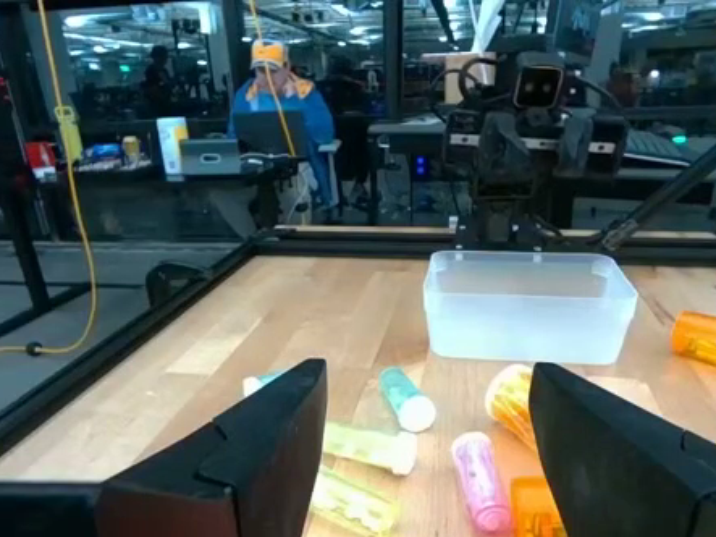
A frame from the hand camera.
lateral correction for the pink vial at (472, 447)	right by 4.6 centimetres
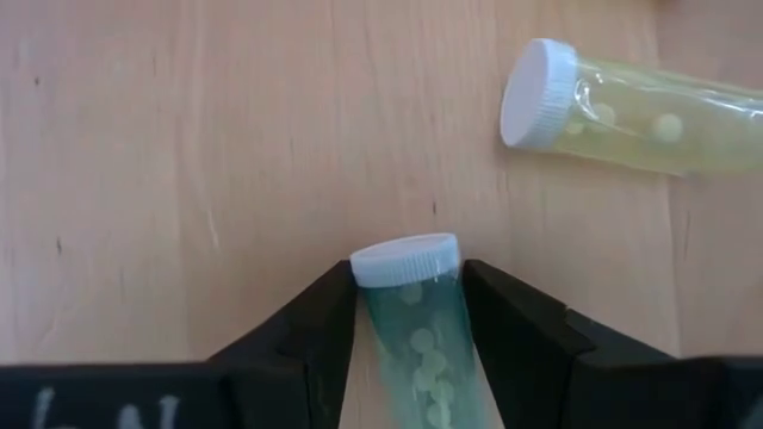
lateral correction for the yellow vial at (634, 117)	right by 4.6 centimetres
